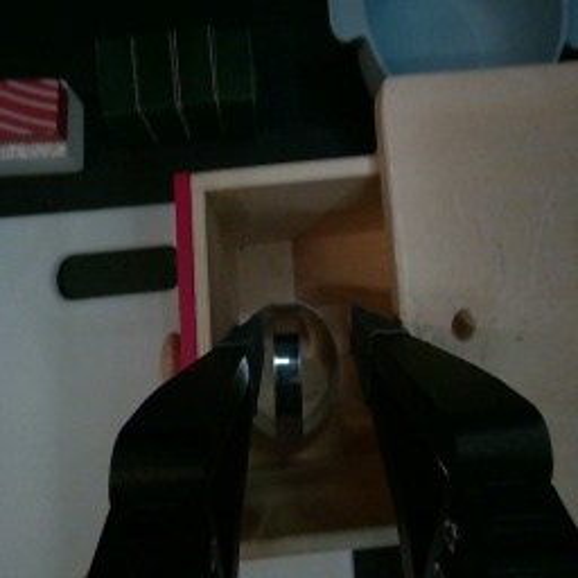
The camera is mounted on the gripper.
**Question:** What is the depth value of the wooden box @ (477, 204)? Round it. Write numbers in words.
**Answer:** Thirteen centimetres

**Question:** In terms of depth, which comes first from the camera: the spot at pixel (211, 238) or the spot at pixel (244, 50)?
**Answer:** The spot at pixel (211, 238)

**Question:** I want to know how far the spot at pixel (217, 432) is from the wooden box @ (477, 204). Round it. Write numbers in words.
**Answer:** Eleven centimetres

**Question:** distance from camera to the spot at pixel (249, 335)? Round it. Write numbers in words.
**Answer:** Twelve centimetres

